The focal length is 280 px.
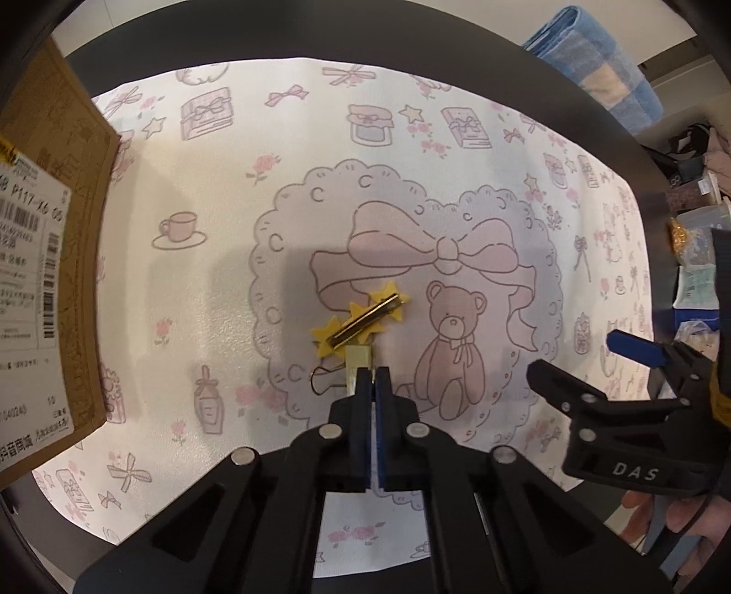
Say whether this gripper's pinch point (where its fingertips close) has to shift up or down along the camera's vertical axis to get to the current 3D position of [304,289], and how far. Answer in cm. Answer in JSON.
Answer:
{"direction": "up", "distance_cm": 4.1}

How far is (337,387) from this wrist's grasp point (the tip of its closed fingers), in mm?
23

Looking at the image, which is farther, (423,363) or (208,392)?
(423,363)

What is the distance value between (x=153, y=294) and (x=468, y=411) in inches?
7.87

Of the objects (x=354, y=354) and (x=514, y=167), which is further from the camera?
(x=514, y=167)

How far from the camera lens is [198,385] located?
12.4 centimetres

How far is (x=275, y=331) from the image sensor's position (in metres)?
0.136

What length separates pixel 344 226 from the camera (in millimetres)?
148

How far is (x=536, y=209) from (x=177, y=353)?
264 mm

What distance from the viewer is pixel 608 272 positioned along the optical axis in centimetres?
21.7

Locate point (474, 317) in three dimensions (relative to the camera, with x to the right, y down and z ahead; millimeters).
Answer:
(65, 10, 166)

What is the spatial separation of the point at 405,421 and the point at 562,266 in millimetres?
194

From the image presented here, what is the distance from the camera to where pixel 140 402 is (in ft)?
0.369

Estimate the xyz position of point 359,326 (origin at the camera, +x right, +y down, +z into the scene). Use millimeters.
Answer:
(-5, 13, 143)

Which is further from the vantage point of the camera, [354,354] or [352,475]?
[354,354]

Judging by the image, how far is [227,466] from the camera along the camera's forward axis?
6.1cm

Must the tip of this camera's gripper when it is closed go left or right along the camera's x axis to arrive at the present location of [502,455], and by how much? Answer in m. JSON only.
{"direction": "right", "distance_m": 0.038}

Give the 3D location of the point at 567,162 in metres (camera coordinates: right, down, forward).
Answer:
(0.201, -0.143, 0.208)

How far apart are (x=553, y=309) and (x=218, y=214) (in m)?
0.239

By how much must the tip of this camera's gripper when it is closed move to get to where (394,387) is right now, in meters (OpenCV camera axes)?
(0.014, 0.013, 0.020)

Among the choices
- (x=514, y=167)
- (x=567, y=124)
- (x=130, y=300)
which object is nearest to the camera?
(x=130, y=300)

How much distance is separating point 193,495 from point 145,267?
12.6 cm

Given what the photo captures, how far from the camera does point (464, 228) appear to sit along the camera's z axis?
167 mm

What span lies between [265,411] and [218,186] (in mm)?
125

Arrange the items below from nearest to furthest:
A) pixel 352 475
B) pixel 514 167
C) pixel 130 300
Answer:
pixel 352 475, pixel 130 300, pixel 514 167

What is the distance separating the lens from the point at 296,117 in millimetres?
143

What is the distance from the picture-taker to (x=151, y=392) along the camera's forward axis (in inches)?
4.54
